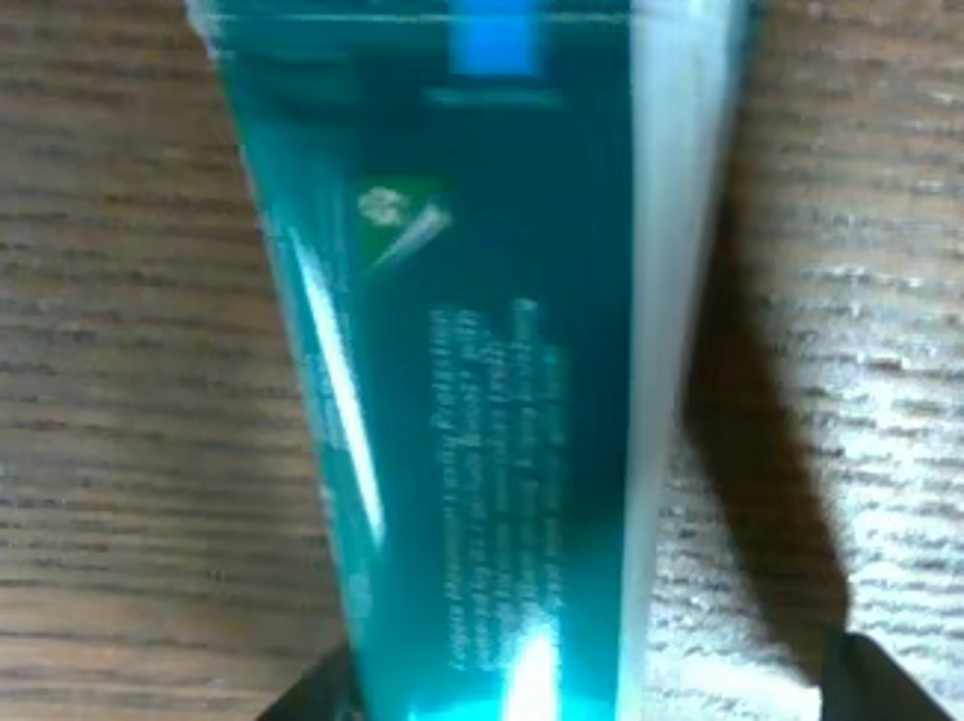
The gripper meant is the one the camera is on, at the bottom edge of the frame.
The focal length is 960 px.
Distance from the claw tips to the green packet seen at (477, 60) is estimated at 64mm.
